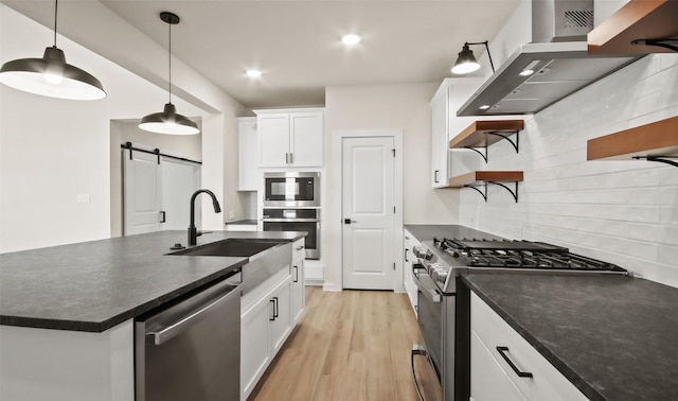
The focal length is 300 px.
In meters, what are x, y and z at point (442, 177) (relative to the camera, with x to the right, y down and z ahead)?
(1.11, -0.24, 3.24)

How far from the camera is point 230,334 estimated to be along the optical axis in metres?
1.39

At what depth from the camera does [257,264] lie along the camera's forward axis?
1.76 meters

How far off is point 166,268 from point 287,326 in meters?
1.34

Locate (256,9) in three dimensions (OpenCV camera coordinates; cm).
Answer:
(-66, -153, 241)

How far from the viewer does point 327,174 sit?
13.4ft

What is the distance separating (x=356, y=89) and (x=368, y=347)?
3.08m

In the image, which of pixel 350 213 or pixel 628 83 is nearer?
pixel 628 83

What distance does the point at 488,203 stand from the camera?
2832mm

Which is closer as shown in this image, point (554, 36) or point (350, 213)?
point (554, 36)

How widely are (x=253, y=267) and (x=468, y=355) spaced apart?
116 cm

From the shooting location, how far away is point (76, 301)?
90 centimetres

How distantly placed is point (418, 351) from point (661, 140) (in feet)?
6.01

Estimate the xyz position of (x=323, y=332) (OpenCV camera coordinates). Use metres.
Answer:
(-0.14, 1.21, 2.76)

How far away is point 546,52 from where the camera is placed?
1.16 meters

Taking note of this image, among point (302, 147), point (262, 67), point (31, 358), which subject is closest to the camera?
point (31, 358)

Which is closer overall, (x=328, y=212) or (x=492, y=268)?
(x=492, y=268)

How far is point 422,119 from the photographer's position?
392 cm

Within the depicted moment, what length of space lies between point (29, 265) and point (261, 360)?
125cm

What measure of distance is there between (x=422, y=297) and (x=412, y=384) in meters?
0.59

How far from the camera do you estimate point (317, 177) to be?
162 inches

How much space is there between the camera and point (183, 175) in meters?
5.27

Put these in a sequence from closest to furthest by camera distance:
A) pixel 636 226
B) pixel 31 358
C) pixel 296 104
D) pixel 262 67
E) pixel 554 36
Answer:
pixel 31 358 < pixel 636 226 < pixel 554 36 < pixel 262 67 < pixel 296 104
